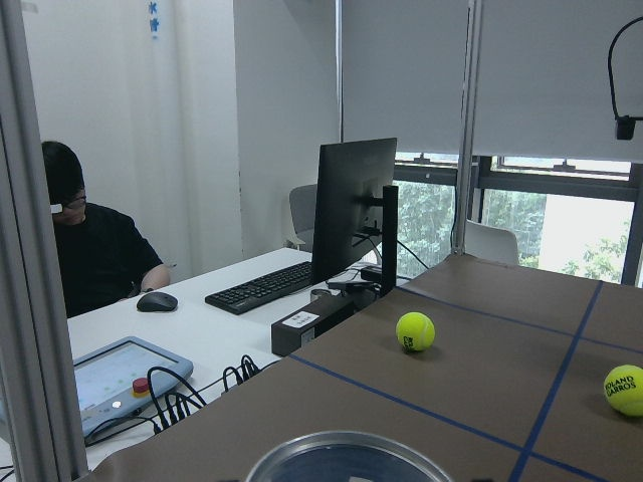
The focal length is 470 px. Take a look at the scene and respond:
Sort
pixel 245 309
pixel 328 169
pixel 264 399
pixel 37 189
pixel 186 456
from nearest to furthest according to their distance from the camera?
pixel 37 189
pixel 186 456
pixel 264 399
pixel 328 169
pixel 245 309

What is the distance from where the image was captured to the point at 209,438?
2.006 ft

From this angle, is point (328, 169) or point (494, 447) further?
point (328, 169)

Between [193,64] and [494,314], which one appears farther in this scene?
[193,64]

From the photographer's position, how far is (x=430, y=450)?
59.8cm

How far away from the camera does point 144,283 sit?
5.501 feet

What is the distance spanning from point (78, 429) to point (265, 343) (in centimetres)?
63.5

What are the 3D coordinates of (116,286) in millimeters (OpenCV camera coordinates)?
(-698, 149, 1582)

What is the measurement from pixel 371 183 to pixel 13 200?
935 millimetres

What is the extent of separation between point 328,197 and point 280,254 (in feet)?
2.795

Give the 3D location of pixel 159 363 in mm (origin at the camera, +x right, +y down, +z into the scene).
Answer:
(-335, 248, 963)

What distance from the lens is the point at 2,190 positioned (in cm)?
40.8

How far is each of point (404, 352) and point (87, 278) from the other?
1.123 m

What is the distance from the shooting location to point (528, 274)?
53.33 inches

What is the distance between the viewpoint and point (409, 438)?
2.035 feet

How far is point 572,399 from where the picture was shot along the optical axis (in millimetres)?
718

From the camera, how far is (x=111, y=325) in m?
1.192

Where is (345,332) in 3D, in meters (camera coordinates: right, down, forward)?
(0.048, 0.182, 0.942)

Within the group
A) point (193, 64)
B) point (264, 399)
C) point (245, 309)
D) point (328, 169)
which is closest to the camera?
point (264, 399)

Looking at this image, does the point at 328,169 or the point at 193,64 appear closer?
the point at 328,169

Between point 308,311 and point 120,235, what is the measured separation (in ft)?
2.893

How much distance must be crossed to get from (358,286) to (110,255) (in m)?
0.868

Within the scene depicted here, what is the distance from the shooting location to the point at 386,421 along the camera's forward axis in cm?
65.7
